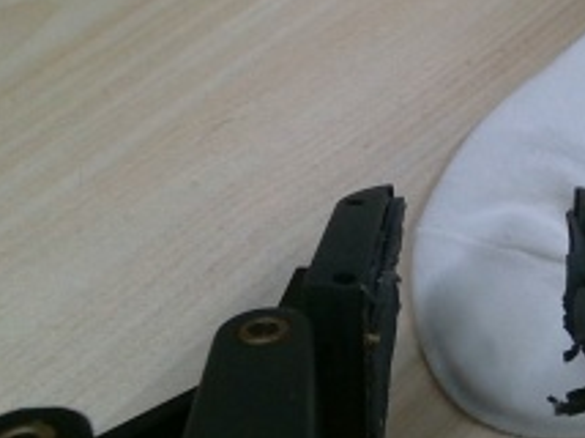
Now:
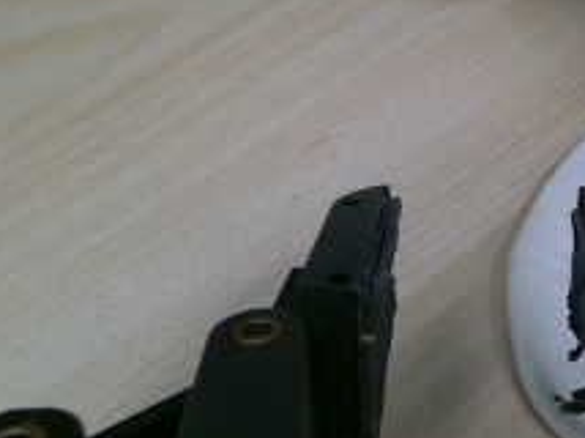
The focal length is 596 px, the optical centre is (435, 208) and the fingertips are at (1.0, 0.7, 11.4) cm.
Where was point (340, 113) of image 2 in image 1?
[242, 94]
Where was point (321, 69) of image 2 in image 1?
[222, 51]
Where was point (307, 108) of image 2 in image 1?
[208, 91]
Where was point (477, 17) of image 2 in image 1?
out of view
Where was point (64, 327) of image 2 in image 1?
out of view
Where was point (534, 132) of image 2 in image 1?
[445, 103]
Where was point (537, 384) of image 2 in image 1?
[445, 364]
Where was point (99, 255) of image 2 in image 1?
out of view
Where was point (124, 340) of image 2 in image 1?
[14, 342]
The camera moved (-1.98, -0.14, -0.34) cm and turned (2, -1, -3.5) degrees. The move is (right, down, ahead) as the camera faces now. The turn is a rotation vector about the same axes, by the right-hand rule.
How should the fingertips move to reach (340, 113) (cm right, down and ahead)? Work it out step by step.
In image 1: (242, 94)
Lens distortion: small
Without the rotation = (242, 94) rotated by (-2, 1, 3.5) degrees = (261, 105)
Shift in x = 261 − 340 = -79 px
Pixels from centre = 261 − 435 = -174 px
Depth = (focal length × move right − pixels from centre × move ahead) / shift = (596 × (-1.98) − (-174) × (-0.34)) / (-79) = (-1180.08 − 59.16) / (-79) = -1239.24 / (-79) = 15.7 cm
Right of the camera = (x − centre x) × depth / focal length = (340 − 435) × 15.7 / 596 = -2.5 cm
Down from the camera = (y − centre y) × depth / focal length = (113 − 208) × 15.7 / 596 = -2.5 cm
From the fingertips = (right, down, depth) − fingertips = (-2.5, -2.5, 15.7) − (1.0, 0.7, 11.4) = (-3.5, -3.2, 4.3) cm
Would closing now pinch that exact spot? no
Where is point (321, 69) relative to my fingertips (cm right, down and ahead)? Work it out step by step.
In image 1: (222, 51)
Lens distortion: small
Without the rotation = (222, 51) rotated by (-2, 1, 3.5) degrees = (245, 62)
Shift in x = 245 − 321 = -76 px
Pixels from centre = 245 − 435 = -190 px
Depth = (focal length × move right − pixels from centre × move ahead) / shift = (596 × (-1.98) − (-190) × (-0.34)) / (-76) = (-1180.08 − 64.6) / (-76) = -1244.68 / (-76) = 16.4 cm
Right of the camera = (x − centre x) × depth / focal length = (321 − 435) × 16.4 / 596 = -3.1 cm
Down from the camera = (y − centre y) × depth / focal length = (69 − 208) × 16.4 / 596 = -3.8 cm
From the fingertips = (right, down, depth) − fingertips = (-3.1, -3.8, 16.4) − (1.0, 0.7, 11.4) = (-4.1, -4.5, 5.0) cm
Would closing now pinch that exact spot? no
